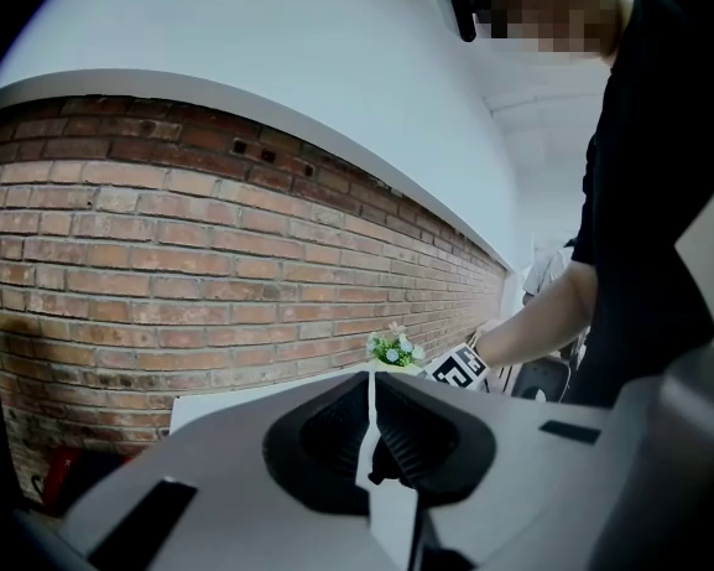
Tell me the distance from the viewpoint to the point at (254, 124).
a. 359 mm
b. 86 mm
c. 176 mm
a.
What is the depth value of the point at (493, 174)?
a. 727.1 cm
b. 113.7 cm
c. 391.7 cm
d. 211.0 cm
b.
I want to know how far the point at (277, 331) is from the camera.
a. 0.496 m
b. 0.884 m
a.
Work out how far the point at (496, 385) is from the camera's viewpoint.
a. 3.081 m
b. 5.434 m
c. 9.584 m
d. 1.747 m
d.
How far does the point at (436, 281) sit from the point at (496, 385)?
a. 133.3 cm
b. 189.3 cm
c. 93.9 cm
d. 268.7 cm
b.
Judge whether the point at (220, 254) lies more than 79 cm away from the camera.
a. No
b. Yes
a.
